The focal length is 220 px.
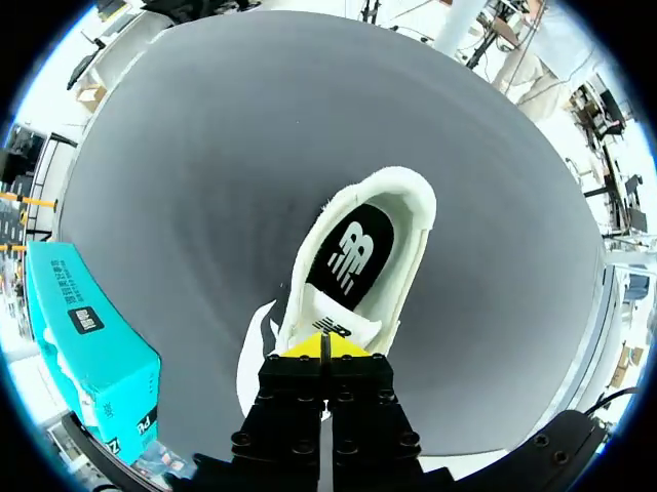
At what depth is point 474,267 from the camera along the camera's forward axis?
0.738 feet

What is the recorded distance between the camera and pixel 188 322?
226 millimetres

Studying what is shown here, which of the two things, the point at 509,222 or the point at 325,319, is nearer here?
the point at 325,319

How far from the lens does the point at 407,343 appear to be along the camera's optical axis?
22.4 cm

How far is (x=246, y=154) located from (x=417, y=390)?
0.365 metres

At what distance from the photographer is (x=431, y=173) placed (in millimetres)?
227

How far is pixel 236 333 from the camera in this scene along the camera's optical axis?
0.225m

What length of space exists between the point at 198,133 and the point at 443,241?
34.8 centimetres

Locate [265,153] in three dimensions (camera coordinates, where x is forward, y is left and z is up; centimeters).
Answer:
(22.8, 7.2, 11.5)

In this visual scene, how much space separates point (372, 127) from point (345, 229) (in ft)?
0.476

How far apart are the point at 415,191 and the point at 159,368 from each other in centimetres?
38.7

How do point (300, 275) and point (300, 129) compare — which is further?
point (300, 129)

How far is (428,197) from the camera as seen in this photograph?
122mm

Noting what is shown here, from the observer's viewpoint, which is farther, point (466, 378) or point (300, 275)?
point (466, 378)

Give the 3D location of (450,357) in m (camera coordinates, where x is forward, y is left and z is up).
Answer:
(0.223, -0.159, -0.137)

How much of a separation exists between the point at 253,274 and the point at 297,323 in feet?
0.378

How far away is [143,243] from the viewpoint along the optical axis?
0.228m

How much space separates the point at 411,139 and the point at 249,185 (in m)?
0.201

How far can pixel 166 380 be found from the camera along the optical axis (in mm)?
224

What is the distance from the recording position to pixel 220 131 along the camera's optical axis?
0.229 metres

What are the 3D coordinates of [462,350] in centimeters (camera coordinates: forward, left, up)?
(22.3, -17.8, -13.0)
